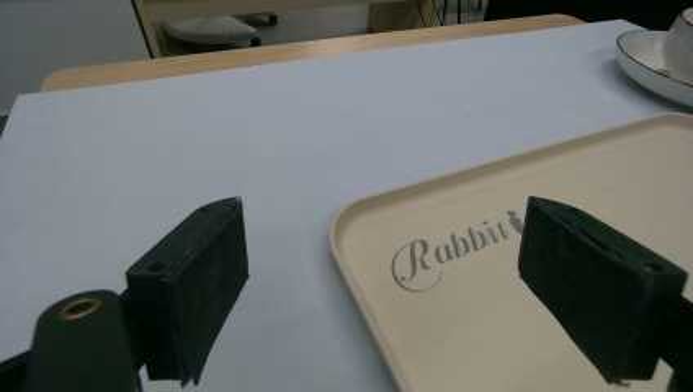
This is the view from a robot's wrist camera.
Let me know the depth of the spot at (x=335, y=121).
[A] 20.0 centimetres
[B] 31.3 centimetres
B
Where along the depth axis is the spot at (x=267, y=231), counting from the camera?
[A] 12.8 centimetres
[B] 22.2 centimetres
B
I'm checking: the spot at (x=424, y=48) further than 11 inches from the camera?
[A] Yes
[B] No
A
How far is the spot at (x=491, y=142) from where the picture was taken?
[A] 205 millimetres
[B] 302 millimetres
B
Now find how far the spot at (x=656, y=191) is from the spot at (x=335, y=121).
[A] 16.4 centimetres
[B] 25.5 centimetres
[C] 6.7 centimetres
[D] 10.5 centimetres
B
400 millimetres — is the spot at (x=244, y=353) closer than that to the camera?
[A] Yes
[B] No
A
